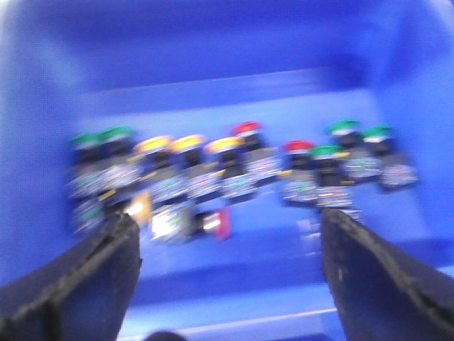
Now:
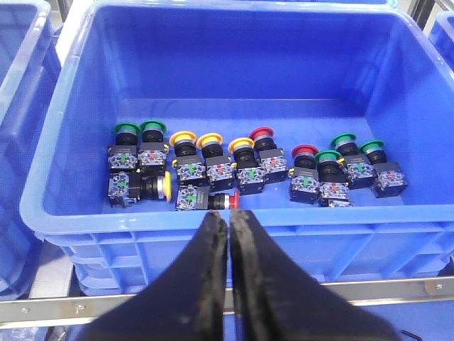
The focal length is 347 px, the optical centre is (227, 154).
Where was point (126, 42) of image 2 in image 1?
[68, 34]
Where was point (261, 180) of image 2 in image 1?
[251, 189]
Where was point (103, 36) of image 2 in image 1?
[35, 33]
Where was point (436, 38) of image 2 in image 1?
out of view
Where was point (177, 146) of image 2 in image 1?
[150, 156]
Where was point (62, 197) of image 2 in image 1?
[4, 283]
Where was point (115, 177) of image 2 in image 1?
[78, 209]
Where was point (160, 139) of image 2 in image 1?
[127, 150]
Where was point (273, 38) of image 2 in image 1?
[252, 9]
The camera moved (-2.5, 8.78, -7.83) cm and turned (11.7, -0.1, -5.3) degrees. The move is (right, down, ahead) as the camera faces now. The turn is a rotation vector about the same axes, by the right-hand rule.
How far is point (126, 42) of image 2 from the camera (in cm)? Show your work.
In image 1: (68, 34)
Lens distortion: small
With the camera's turn undone = (68, 34) rotated by (-11.7, 0.1, 5.3) degrees = (85, 96)
Disparity in y = 96 - 42 = 54 px
Pixels from centre = 96 - 154 = -58 px
Depth = (focal length * move down - pixels from centre * move ahead) / disparity = (347 * 8.78 - (-58) * (-7.83)) / 54 = (3046.66 - 454.14) / 54 = 2592.52 / 54 = 48.0 cm
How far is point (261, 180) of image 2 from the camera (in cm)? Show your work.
In image 1: (251, 189)
Lens distortion: small
With the camera's turn undone = (251, 189) rotated by (-11.7, 0.1, 5.3) degrees = (246, 265)
Disparity in y = 265 - 180 = 85 px
Pixels from centre = 265 - 154 = 111 px
Depth = (focal length * move down - pixels from centre * move ahead) / disparity = (347 * 8.78 - 111 * (-7.83)) / 85 = (3046.66 - (-869.13)) / 85 = 3915.79 / 85 = 46.1 cm
